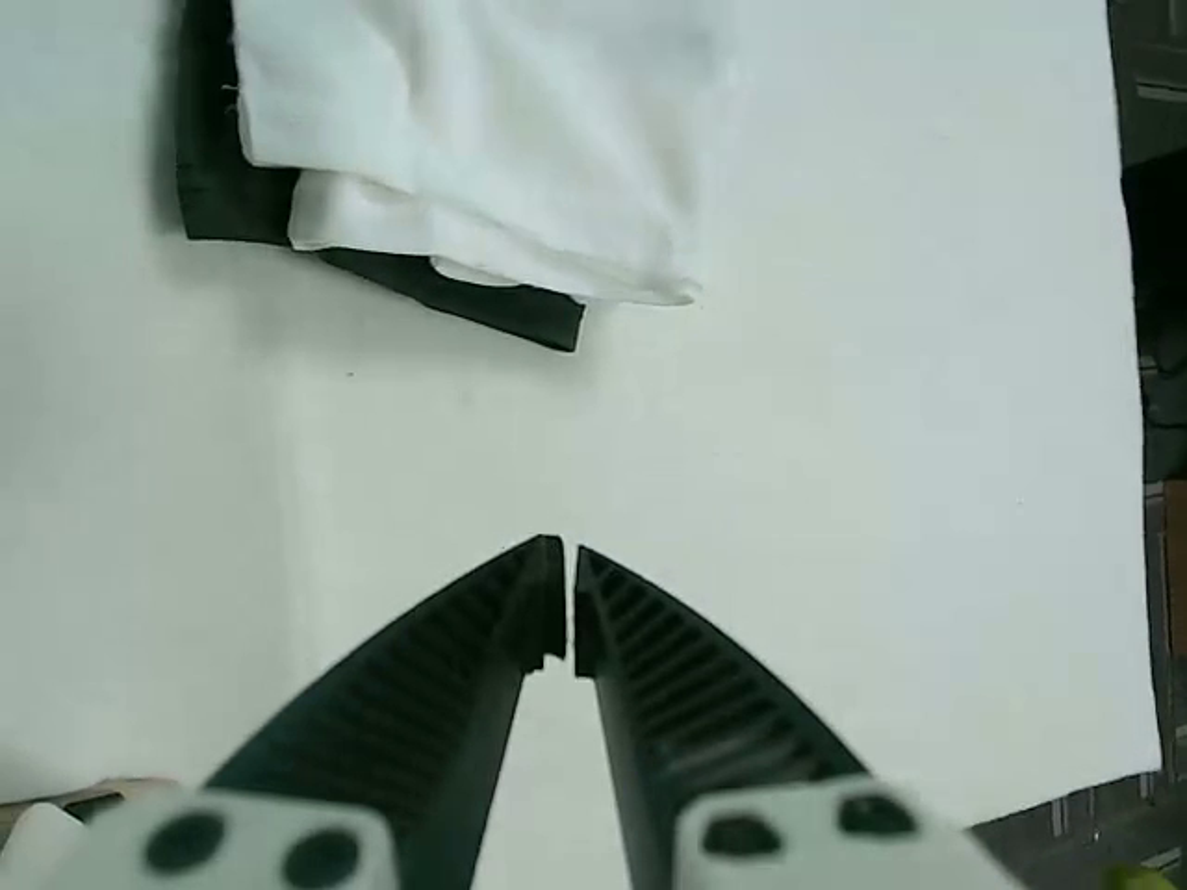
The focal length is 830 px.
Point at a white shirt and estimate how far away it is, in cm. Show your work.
Location: (485, 112)
Edges: (243, 152), (694, 152)
Apparent size = 694 - 243 = 451 px
True size ≈ 12.6 cm
Distance from the camera = focal length × true size / apparent size = 830 × 12.6 / 451 = 23.2 cm
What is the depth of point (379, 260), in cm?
24.5
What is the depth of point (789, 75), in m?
0.320
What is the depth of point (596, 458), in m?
0.285
